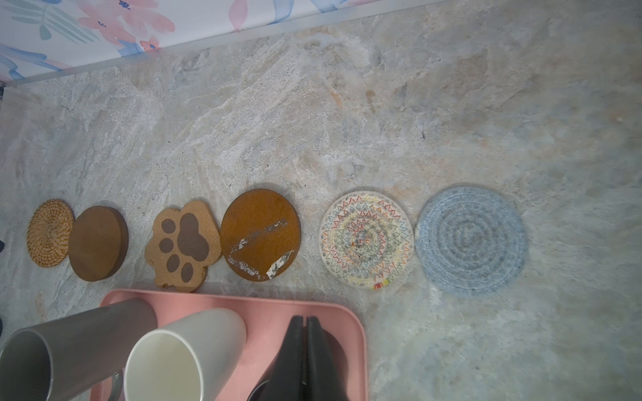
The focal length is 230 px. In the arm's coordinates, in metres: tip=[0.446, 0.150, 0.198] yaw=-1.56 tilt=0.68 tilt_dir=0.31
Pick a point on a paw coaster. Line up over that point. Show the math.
Paw coaster: pixel (184, 245)
Where the gripper would land: (342, 274)
Offset right in the picture ≈ -0.224 m
Offset up in the picture ≈ 0.029 m
Picture right, in the arm's axes = (cos(yaw), sin(yaw)) = (cos(-1.56), sin(-1.56)) = (0.011, -1.000)
Picture up, in the arm's axes = (-sin(yaw), cos(yaw)) = (1.000, 0.011)
Move = offset right × picture right + offset up × picture up = -0.224 × (0.011, -1.000) + 0.029 × (1.000, 0.011) = (0.027, 0.224) m
New position = tip + move = (0.446, 0.150) + (0.027, 0.224) = (0.473, 0.374) m
Length of the move = √(0.027² + 0.224²) = 0.226 m
Lined up before moving (within 0.02 m)? 0.226 ≥ 0.02, so no
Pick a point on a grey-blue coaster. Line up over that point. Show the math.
Grey-blue coaster: pixel (471, 244)
Where the gripper would land: (342, 274)
Offset right in the picture ≈ 0.138 m
Offset up in the picture ≈ 0.036 m
Picture right, in the arm's axes = (cos(yaw), sin(yaw)) = (cos(-1.56), sin(-1.56)) = (0.011, -1.000)
Picture up, in the arm's axes = (-sin(yaw), cos(yaw)) = (1.000, 0.011)
Move = offset right × picture right + offset up × picture up = 0.138 × (0.011, -1.000) + 0.036 × (1.000, 0.011) = (0.038, -0.138) m
New position = tip + move = (0.446, 0.150) + (0.038, -0.138) = (0.484, 0.012) m
Length of the move = √(0.038² + (-0.138)²) = 0.143 m
Lined up before moving (within 0.02 m)? 0.143 ≥ 0.02, so no
